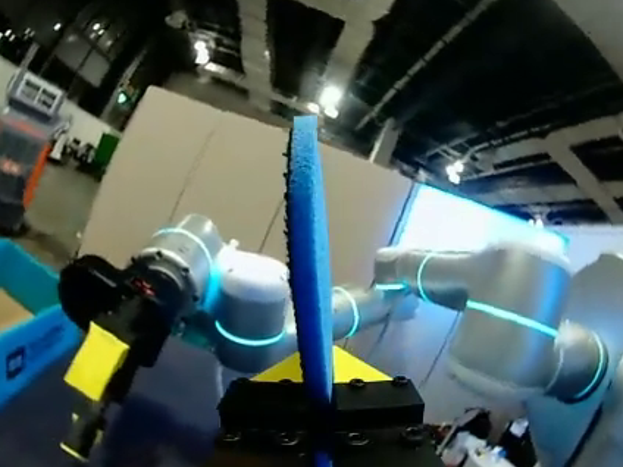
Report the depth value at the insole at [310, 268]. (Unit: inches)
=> 2.7 in
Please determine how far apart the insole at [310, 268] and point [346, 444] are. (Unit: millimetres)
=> 50 mm
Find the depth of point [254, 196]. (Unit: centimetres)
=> 223.9 cm
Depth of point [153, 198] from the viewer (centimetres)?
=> 225.5 cm
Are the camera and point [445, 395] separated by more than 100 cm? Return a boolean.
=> true
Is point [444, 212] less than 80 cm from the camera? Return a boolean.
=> false
